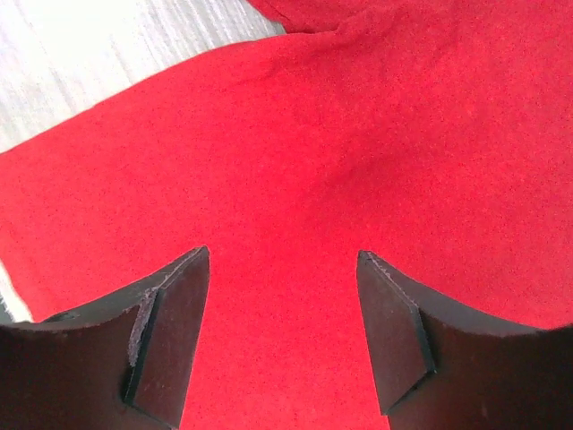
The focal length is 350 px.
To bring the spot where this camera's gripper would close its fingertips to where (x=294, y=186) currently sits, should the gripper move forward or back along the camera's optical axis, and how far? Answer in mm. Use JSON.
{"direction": "forward", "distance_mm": 173}

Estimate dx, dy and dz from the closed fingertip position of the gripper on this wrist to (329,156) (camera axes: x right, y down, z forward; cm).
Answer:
(4.0, -7.0, 16.7)

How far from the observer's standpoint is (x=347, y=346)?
0.34m

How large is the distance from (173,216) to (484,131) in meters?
0.29

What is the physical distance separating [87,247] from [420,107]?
1.121 feet

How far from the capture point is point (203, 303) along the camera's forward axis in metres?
0.14

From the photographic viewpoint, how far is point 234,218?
33.0cm

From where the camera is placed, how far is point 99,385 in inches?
2.53

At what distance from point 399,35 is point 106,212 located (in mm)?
314

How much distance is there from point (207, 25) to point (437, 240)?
0.29 metres

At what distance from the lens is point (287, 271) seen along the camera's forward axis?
0.33m

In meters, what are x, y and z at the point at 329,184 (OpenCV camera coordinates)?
(0.037, -0.027, 0.320)

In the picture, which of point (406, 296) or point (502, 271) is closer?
point (406, 296)

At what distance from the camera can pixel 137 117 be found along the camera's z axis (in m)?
0.33

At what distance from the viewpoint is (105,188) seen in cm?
33.7

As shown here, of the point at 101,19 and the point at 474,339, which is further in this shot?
the point at 101,19

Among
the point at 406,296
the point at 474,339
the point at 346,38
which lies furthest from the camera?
the point at 346,38

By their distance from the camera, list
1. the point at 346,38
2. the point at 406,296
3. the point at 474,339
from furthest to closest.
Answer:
the point at 346,38 → the point at 406,296 → the point at 474,339

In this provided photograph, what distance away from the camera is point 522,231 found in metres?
0.31

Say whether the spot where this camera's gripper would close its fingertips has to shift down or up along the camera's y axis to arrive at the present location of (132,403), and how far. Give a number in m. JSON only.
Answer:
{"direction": "down", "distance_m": 0.024}

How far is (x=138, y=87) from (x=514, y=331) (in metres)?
0.34

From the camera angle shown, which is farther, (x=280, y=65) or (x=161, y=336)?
(x=280, y=65)

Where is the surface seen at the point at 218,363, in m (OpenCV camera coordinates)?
(-0.069, 0.148, 0.348)

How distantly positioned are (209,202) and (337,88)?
15.5 centimetres

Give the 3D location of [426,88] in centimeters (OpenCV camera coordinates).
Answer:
(12.1, -11.0, 30.3)

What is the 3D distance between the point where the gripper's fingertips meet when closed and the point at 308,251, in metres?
0.18

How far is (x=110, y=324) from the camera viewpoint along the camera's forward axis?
2.66 inches
